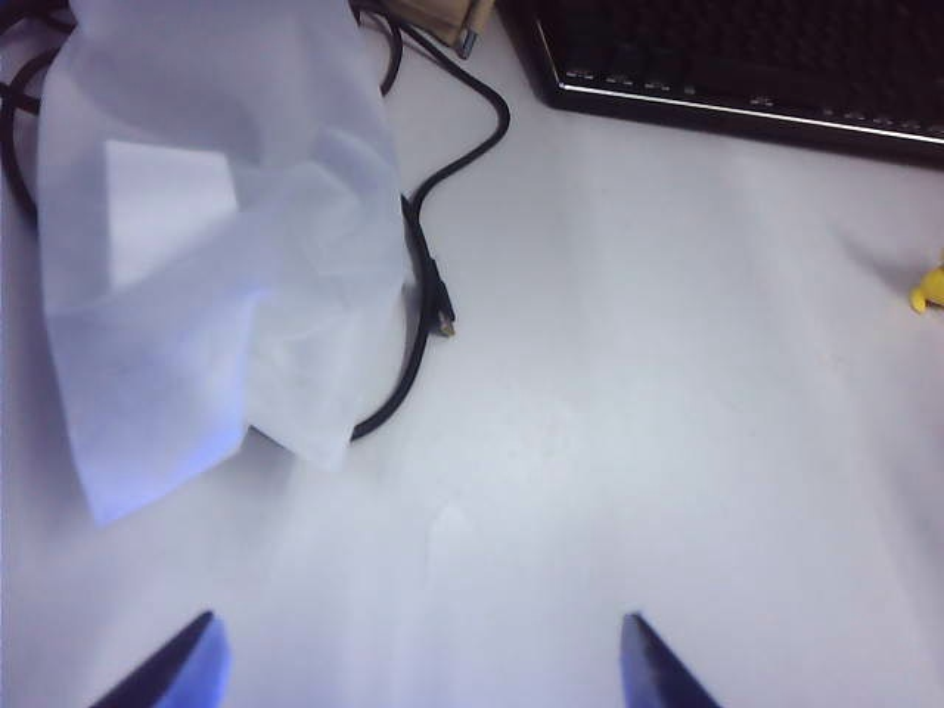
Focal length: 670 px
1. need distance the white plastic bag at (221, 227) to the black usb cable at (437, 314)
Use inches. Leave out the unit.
3.1
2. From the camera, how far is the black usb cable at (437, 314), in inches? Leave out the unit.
9.6
